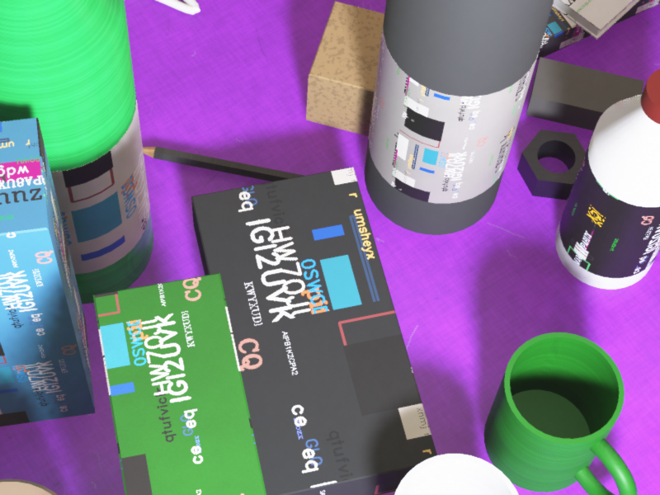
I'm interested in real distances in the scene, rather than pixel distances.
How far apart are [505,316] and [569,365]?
0.07 m

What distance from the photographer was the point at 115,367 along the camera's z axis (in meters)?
0.63

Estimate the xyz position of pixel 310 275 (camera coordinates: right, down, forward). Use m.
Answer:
(-0.012, 0.017, 0.858)

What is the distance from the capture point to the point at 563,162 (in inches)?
37.33

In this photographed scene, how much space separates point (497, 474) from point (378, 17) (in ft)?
1.06

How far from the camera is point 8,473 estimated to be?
83.0cm

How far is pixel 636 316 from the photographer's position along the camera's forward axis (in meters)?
0.90

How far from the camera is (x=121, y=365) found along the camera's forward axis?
0.63m

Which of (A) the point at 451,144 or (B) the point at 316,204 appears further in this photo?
(B) the point at 316,204

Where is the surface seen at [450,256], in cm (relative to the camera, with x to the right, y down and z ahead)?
(7.6, 0.6, 91.1)

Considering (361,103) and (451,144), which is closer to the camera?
(451,144)

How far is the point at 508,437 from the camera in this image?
0.80 metres

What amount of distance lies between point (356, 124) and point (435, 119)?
14.3 centimetres

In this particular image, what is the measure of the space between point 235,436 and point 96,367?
266 mm

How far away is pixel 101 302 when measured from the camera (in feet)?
2.12

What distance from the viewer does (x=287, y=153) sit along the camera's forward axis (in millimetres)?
942

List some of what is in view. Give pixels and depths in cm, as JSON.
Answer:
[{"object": "box", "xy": [346, 69], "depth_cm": 91.2}]

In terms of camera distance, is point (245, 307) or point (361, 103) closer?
point (245, 307)
